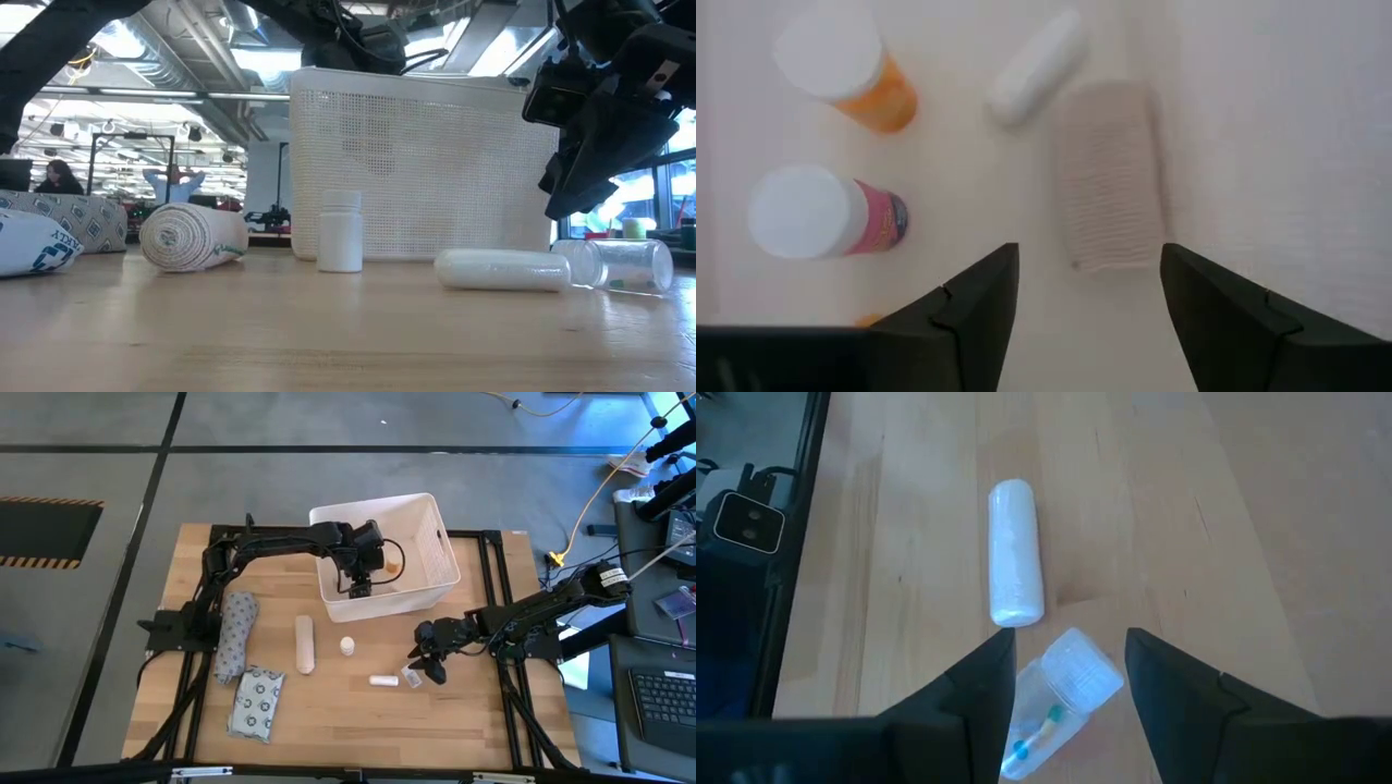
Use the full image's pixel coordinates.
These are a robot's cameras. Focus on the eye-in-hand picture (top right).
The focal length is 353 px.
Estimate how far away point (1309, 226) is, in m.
0.234
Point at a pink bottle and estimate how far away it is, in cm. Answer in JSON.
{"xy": [820, 212], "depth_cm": 14.4}
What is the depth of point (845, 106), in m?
0.169
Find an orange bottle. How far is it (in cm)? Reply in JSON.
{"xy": [848, 74], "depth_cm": 15.9}
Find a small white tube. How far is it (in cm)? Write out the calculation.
Pixel: (1035, 65)
Endpoints: (994, 115), (1081, 21)
Apparent size = √((1081 − 994)² + (115 − 21)²) = 128 px
Physical size ≈ 8.0 cm
Distance from the camera = focal length × physical size ÷ apparent size = 353 × 8.0 ÷ 128 = 22.1 cm
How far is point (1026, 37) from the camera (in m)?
0.226
